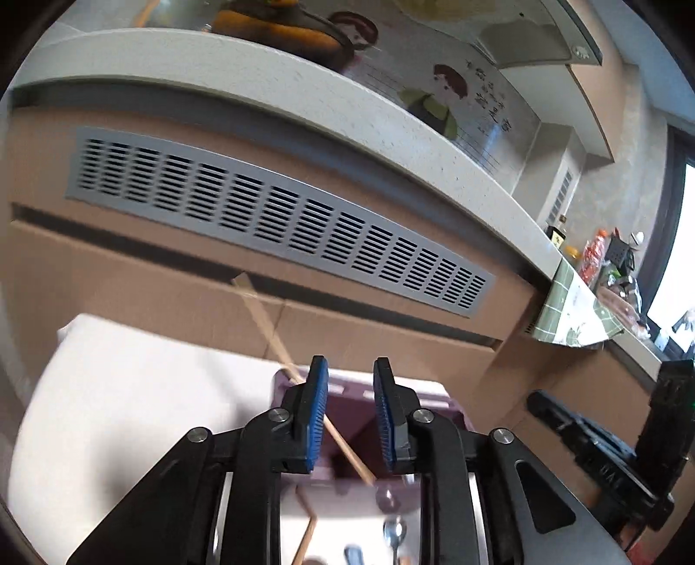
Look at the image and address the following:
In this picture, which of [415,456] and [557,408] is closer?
[415,456]

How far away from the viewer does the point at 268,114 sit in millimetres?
197

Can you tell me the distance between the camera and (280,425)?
0.244ft

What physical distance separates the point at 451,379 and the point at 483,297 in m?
0.19

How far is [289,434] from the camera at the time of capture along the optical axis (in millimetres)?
75

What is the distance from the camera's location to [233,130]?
0.20 metres

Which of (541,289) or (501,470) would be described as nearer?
(501,470)

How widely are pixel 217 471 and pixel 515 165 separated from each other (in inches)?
51.66

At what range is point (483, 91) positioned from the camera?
2.339ft

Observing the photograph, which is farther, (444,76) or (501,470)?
(444,76)

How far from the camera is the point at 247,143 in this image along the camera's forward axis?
206mm

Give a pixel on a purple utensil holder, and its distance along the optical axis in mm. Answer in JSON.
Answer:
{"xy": [348, 409], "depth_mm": 204}

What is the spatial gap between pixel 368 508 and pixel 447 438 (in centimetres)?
19.8

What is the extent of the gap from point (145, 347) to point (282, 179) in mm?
245

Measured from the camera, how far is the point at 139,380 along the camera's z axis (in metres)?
0.20

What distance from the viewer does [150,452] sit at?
153 millimetres

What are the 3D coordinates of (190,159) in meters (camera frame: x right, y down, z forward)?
(-0.147, -0.125, 0.194)

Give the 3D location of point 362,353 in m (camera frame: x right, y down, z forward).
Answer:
(0.019, 0.085, 0.378)
